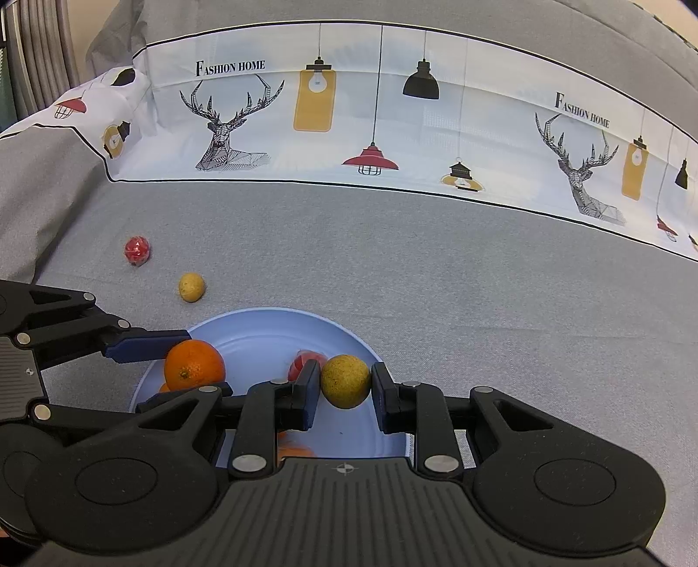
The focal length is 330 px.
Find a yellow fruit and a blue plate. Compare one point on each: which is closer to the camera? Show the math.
Yellow fruit: pixel (345, 377), depth ~ 12.8 cm
Blue plate: pixel (258, 343), depth ~ 25.3 cm
Compare the depths: 12.8 < 25.3
Closer: yellow fruit
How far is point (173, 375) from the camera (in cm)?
16.0
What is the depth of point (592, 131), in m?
0.40
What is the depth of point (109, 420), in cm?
9.8
